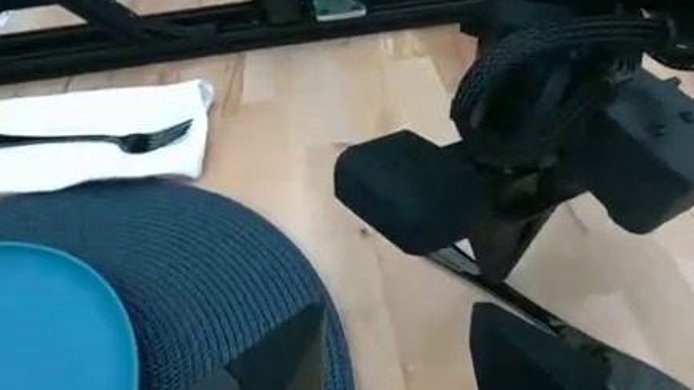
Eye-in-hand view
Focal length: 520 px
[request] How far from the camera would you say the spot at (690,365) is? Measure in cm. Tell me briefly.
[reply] Measured from the camera, the spot at (690,365) is 25.9 cm away.
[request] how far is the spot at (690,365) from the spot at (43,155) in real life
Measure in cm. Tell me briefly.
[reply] The spot at (43,155) and the spot at (690,365) sit about 47.9 cm from each other.
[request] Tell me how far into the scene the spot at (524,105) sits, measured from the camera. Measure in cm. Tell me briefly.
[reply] The camera sees the spot at (524,105) at a depth of 19.2 cm.
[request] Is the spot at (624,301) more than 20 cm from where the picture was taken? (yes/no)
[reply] Yes
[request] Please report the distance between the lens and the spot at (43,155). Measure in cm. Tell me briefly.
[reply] From the viewpoint of this photo, the spot at (43,155) is 43.0 cm away.
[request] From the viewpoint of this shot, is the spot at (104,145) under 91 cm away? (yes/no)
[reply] Yes
